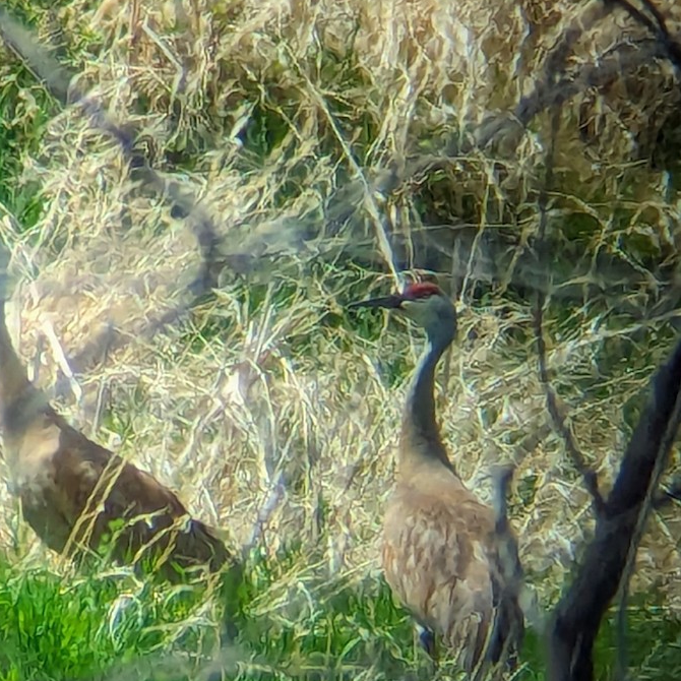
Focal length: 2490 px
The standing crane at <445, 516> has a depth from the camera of 424 cm.
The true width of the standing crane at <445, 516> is 21 cm.
